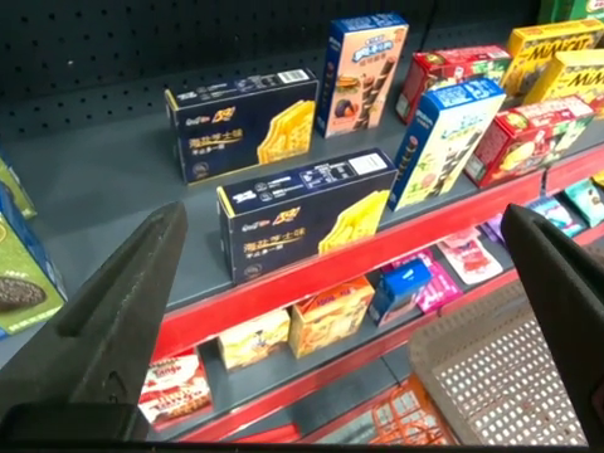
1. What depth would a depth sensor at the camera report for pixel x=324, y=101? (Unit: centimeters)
53.7
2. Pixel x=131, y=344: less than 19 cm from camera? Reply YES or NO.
YES
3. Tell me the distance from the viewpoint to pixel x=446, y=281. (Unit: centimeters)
98.6
